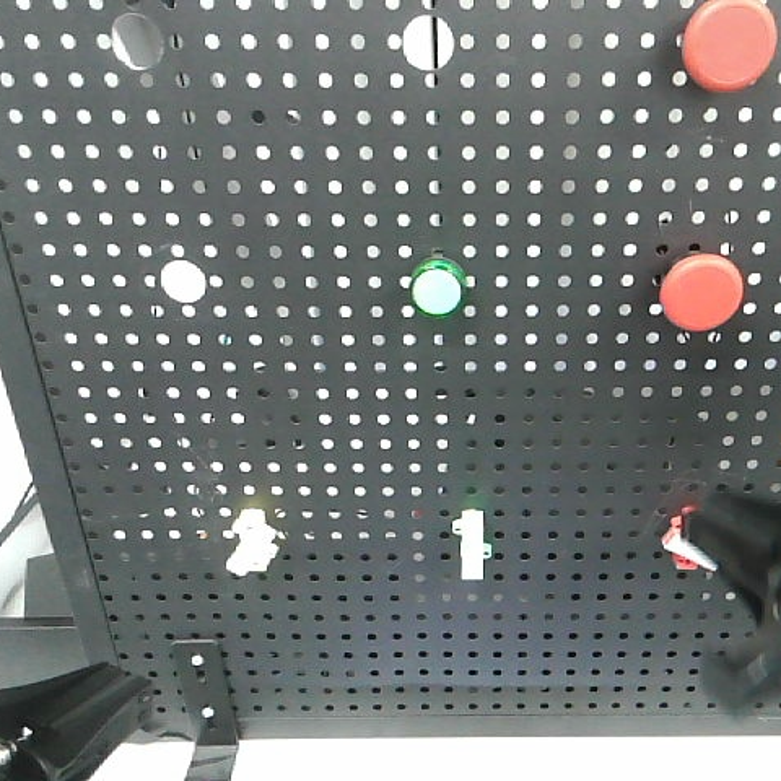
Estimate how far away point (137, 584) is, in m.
0.491
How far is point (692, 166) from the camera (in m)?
0.377
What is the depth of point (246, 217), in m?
0.386
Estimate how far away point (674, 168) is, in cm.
37.8
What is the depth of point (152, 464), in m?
0.453
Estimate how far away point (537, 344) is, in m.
0.416
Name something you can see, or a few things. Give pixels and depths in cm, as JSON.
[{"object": "black electronics box", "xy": [47, 632], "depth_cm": 55.1}, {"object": "green round push button", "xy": [438, 288], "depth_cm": 38.9}]
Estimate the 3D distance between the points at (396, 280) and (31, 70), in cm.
18.5
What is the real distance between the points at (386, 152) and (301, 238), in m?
0.059
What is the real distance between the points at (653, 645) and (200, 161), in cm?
38.6
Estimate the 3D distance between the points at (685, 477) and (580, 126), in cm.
20.3
